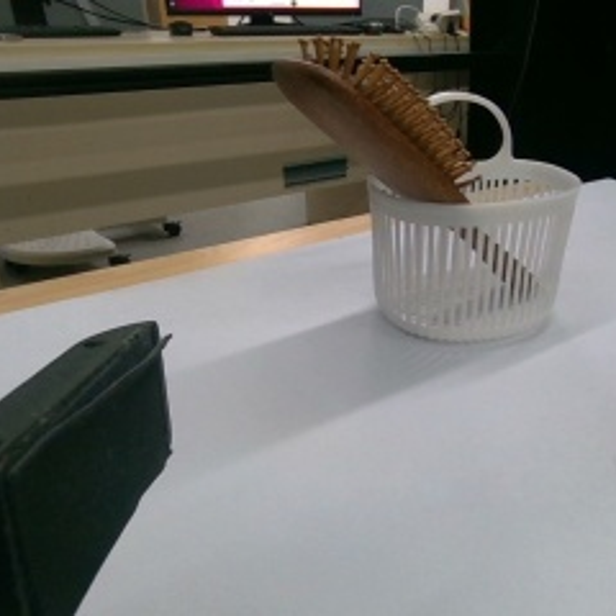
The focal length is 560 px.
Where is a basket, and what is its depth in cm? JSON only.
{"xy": [465, 257], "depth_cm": 32.5}
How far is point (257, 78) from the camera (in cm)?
113.6
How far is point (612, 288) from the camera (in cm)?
43.7
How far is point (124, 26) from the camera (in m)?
1.595
